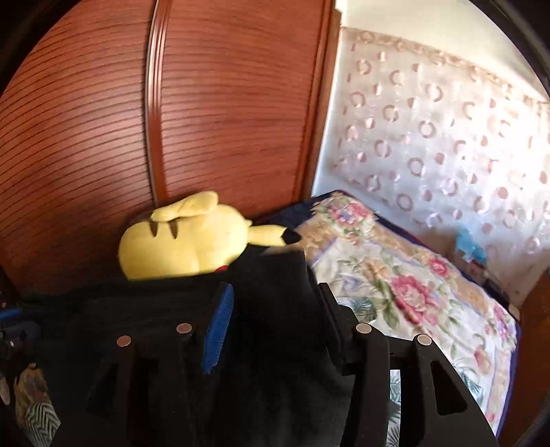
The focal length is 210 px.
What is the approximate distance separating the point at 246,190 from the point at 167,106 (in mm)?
464

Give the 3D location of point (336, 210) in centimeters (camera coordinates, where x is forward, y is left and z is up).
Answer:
(98.9, -30.0, 11.7)

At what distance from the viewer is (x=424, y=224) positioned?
133.4cm

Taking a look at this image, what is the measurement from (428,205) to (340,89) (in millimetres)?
1173

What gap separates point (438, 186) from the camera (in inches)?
45.73

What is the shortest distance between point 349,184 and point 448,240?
0.973 metres

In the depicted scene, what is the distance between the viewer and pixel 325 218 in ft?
3.075

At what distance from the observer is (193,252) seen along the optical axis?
490mm

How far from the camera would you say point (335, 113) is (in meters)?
1.566

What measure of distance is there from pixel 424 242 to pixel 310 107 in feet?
4.344

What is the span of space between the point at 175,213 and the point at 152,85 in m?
0.362

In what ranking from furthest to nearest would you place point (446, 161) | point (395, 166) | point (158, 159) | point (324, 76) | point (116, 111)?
point (395, 166)
point (446, 161)
point (324, 76)
point (158, 159)
point (116, 111)

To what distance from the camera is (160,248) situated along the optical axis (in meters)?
0.466

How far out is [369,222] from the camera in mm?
980

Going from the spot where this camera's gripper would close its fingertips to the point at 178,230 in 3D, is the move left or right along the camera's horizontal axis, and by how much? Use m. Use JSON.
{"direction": "left", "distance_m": 0.236}

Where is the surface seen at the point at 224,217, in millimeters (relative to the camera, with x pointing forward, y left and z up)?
(577, 136, 47)

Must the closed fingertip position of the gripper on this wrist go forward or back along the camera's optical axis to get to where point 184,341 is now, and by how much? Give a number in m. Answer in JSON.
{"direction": "back", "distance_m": 0.063}

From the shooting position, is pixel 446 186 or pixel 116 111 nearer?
pixel 116 111

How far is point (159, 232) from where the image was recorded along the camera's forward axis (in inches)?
18.88

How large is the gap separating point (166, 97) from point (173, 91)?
0.025 metres

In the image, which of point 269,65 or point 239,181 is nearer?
point 269,65

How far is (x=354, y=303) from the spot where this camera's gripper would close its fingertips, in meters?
0.560

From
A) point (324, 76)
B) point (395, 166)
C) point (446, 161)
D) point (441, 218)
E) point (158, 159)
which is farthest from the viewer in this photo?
point (395, 166)

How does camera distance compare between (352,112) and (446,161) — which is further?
(352,112)

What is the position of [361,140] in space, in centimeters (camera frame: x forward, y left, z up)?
(150.3, -71.3, 76.1)

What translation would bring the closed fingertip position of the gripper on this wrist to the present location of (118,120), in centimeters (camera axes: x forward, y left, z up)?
(25.4, 40.8, 33.5)

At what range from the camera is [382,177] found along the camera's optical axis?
1.491 m
